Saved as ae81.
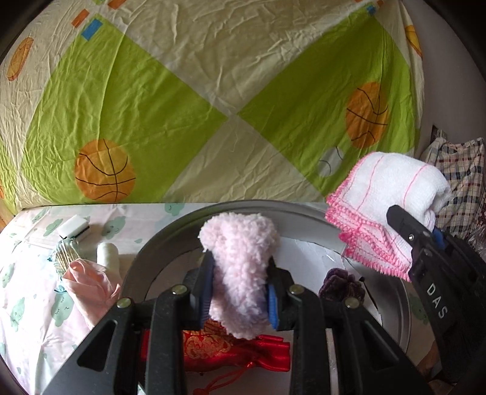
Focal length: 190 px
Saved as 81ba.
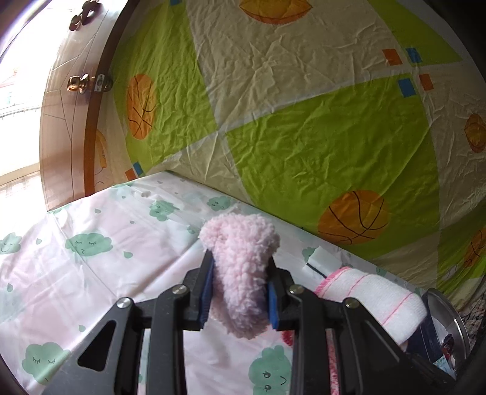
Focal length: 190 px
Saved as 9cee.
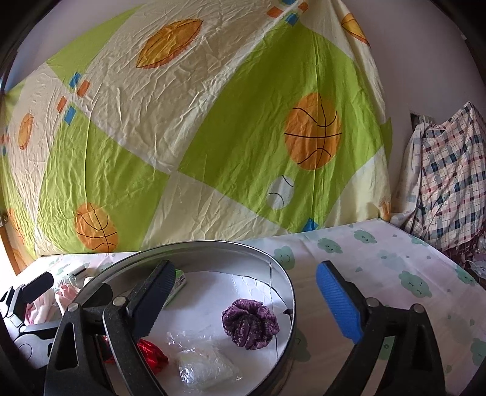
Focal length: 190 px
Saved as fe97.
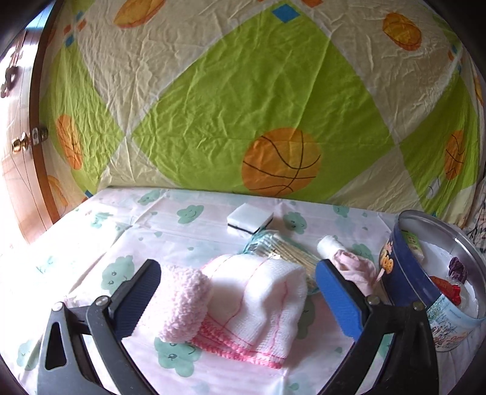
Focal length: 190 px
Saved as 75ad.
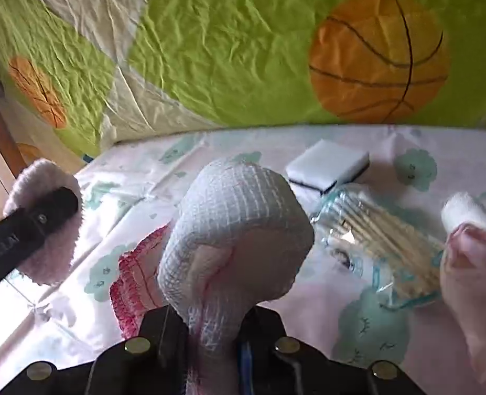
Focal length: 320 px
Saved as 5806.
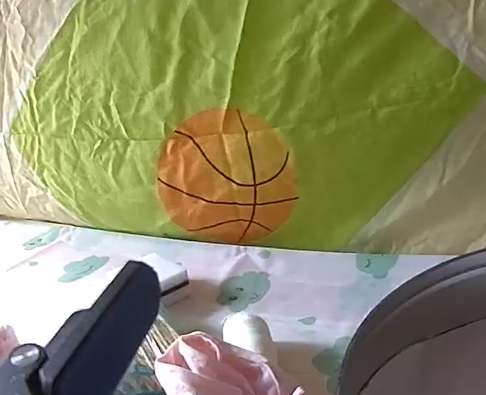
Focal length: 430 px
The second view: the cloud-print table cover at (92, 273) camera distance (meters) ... 0.15
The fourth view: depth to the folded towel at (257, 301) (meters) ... 0.14
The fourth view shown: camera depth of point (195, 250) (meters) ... 0.24
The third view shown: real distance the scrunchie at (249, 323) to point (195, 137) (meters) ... 0.31
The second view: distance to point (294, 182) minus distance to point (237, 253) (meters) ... 0.24
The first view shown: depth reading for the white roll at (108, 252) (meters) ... 0.19
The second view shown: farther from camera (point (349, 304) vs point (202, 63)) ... point (202, 63)
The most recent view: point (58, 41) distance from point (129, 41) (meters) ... 0.10
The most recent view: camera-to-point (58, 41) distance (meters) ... 0.42
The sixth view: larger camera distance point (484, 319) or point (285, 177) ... point (285, 177)
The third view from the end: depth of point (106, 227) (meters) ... 0.27
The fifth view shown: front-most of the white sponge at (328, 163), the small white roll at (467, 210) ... small white roll
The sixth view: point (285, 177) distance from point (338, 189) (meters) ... 0.05
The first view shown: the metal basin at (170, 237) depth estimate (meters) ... 0.20
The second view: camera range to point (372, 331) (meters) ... 0.05
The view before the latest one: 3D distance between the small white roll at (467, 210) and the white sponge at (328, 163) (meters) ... 0.12
